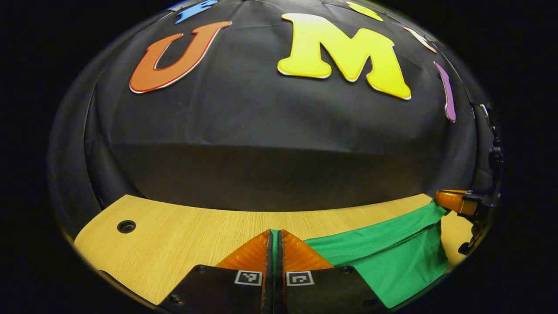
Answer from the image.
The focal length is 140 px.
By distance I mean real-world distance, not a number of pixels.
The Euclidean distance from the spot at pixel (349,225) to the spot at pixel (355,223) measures 0.017 m.
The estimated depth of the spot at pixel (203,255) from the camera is 0.134 m.
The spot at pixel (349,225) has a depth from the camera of 0.234 m.
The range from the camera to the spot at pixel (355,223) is 0.238 m.
